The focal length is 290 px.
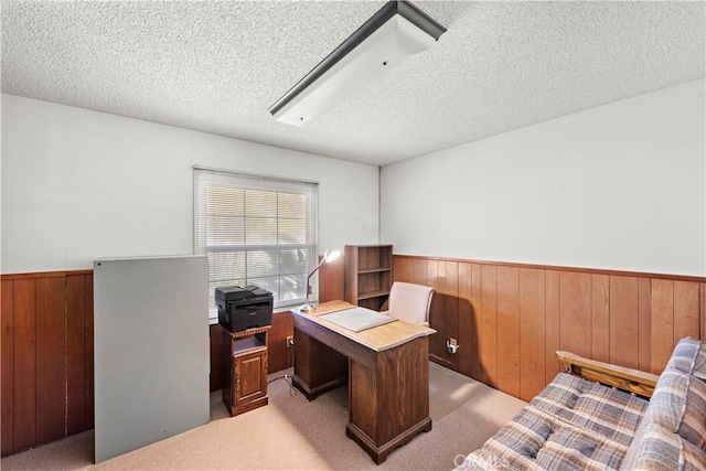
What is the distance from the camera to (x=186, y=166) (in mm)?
2648

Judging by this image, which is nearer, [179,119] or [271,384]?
[179,119]

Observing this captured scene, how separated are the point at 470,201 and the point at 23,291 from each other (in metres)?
3.76

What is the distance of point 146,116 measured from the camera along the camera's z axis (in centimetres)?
236

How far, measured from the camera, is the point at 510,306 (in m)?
2.72

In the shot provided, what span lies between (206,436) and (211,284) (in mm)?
1241

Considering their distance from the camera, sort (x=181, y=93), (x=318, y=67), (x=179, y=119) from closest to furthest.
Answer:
(x=318, y=67) → (x=181, y=93) → (x=179, y=119)

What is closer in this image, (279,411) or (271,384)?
(279,411)

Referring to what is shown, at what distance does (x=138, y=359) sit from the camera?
6.77 ft

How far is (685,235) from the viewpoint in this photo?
1.89 meters

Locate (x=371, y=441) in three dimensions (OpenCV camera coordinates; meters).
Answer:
(0.12, 1.39, 1.96)

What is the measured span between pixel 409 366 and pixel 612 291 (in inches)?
63.9

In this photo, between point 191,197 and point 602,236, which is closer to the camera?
point 602,236

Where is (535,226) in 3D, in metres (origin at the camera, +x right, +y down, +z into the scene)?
(1.63, -0.08, 2.59)

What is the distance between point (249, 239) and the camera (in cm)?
301

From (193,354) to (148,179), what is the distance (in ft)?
4.96

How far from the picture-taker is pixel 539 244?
2562mm

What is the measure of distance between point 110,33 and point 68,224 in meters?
1.52

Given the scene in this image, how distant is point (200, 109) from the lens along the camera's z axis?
7.35 feet

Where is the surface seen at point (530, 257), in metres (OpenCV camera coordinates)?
(1.61, 0.20, 2.63)

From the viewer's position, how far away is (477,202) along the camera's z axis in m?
3.02

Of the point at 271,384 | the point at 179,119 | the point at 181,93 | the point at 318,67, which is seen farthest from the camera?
the point at 271,384

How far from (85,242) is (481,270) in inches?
136
